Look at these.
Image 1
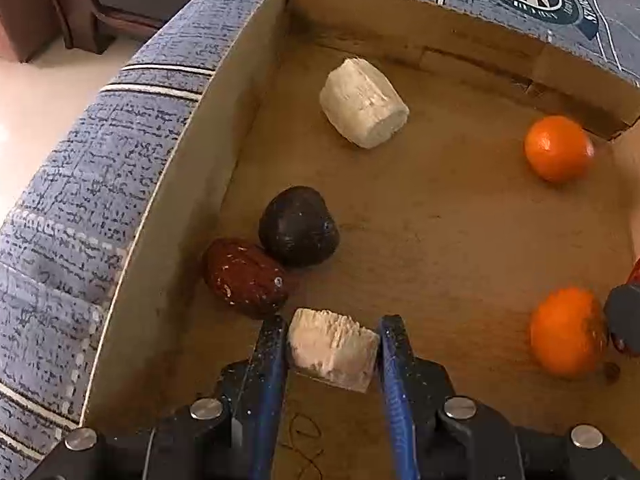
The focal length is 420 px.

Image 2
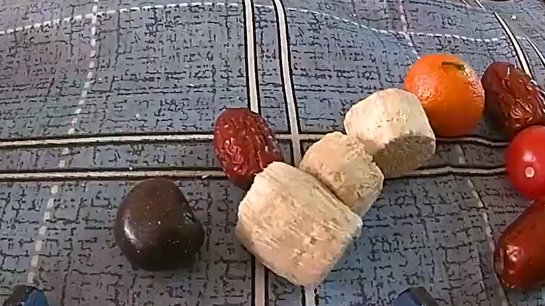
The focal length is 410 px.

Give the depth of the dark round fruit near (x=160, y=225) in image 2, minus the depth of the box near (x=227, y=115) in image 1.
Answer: -3.1 cm
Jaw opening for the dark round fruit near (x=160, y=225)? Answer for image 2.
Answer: ~2.4 cm
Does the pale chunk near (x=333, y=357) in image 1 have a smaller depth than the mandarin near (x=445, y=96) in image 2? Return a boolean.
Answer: true
